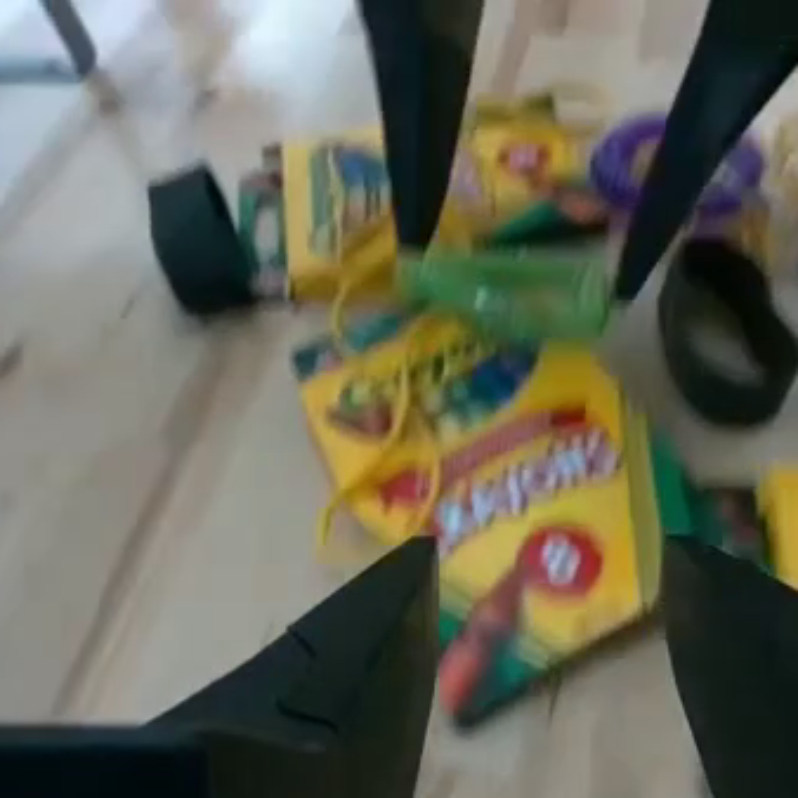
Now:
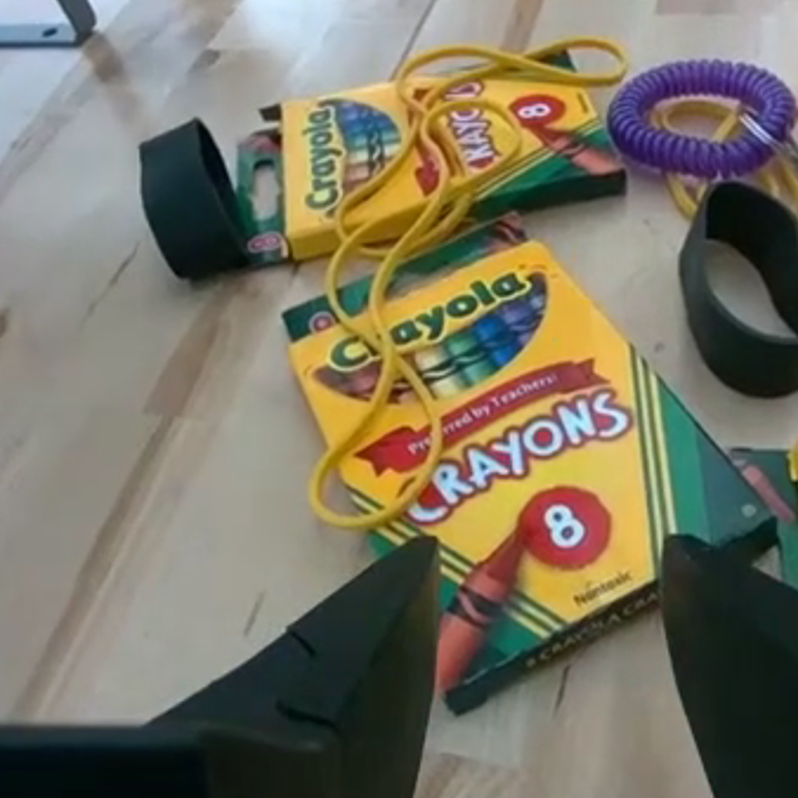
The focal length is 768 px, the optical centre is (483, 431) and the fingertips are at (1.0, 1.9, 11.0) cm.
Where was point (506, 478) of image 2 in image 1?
[505, 515]
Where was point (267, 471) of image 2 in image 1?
[279, 505]
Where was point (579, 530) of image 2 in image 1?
[572, 565]
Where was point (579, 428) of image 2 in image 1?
[573, 469]
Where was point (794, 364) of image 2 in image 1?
[762, 407]
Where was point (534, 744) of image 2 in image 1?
[530, 759]
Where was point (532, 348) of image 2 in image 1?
[528, 393]
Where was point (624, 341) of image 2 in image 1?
[612, 387]
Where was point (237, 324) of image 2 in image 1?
[246, 361]
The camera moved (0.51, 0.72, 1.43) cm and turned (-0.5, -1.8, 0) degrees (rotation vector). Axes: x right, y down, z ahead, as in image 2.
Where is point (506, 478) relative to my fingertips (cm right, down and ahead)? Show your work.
Same point in image 1: (505, 515)
Lens distortion: small
Corrected for the turn = (505, 515) rotated by (0.5, 1.8, 0) degrees = (529, 508)
Shift in y = 508 − 478 = 30 px
Pixels from centre = 508 − 431 = 77 px
Depth = (focal length × move down − pixels from centre × move ahead) / shift = (768 × 0.72 − 77 × 1.43) / 30 = (552.96 − 110.11) / 30 = 442.85 / 30 = 14.8 cm
Right of the camera = (x − centre x) × depth / focal length = (506 − 483) × 14.8 / 768 = 0.4 cm
Down from the camera = (y − centre y) × depth / focal length = (478 − 431) × 14.8 / 768 = 0.9 cm
From the fingertips = (right, down, depth) − fingertips = (0.4, 0.9, 14.8) − (1.0, 1.9, 11.0) = (-0.6, -1.0, 3.8) cm
Is that point where the fingertips would close? no
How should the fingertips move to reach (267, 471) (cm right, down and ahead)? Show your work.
Same point in image 1: (279, 505)
Lens distortion: small
Corrected for the turn = (279, 505) rotated by (0.5, 1.8, 0) degrees = (305, 498)
Shift in x = 305 − 267 = 38 px
Pixels from centre = 305 − 483 = -178 px
Depth = (focal length × move right − pixels from centre × move ahead) / shift = (768 × 0.51 − (-178) × 1.43) / 38 = (391.68 − (-254.54)) / 38 = 646.22 / 38 = 17.0 cm
Right of the camera = (x − centre x) × depth / focal length = (267 − 483) × 17.0 / 768 = -4.8 cm
Down from the camera = (y − centre y) × depth / focal length = (471 − 431) × 17.0 / 768 = 0.9 cm
From the fingertips = (right, down, depth) − fingertips = (-4.8, 0.9, 17.0) − (1.0, 1.9, 11.0) = (-5.8, -1.0, 6.0) cm
Is that point where the fingertips would close? no
